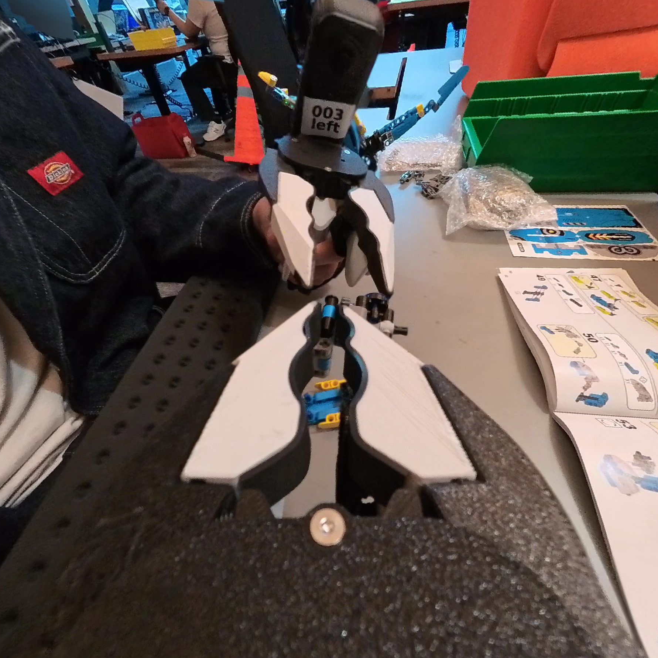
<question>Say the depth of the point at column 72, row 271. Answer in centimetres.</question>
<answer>27.6</answer>
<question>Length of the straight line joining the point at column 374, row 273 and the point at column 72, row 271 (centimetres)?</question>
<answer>27.8</answer>
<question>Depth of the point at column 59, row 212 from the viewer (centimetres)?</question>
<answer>26.7</answer>
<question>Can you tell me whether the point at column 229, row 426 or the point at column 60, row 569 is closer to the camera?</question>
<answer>point at column 229, row 426</answer>
